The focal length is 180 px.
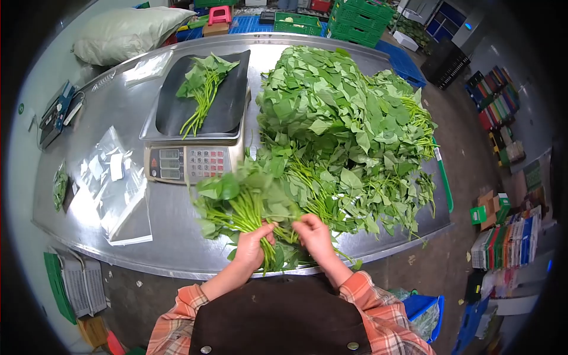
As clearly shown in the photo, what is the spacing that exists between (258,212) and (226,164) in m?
0.178

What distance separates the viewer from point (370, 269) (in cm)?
108.6

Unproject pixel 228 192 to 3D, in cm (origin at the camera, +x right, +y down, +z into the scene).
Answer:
(-12.7, 3.2, 37.8)

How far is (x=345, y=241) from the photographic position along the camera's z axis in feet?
1.687

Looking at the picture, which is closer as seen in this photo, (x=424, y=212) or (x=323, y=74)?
(x=323, y=74)

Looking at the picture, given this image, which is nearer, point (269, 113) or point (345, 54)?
point (269, 113)

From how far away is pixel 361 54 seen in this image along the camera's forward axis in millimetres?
878

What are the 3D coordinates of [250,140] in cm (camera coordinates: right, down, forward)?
(-12.0, -12.0, 56.8)

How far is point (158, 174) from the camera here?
0.459 m

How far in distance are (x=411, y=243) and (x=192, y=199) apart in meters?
0.698

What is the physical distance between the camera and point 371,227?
1.738 ft

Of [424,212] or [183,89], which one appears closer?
[183,89]

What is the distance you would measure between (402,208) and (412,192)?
69 millimetres

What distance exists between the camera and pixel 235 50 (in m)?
0.729

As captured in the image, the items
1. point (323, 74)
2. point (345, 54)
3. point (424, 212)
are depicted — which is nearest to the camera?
point (323, 74)

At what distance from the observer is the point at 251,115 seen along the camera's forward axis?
0.590 m

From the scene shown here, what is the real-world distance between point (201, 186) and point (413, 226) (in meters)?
0.692

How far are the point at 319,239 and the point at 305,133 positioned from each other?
0.263 metres

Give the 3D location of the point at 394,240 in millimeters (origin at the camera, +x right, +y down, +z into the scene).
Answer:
(368, 217, 522)

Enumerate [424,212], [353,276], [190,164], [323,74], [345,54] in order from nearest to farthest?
[353,276] → [323,74] → [190,164] → [345,54] → [424,212]

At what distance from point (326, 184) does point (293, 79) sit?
0.310m

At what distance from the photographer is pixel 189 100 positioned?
464 mm

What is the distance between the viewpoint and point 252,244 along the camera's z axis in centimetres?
35.1
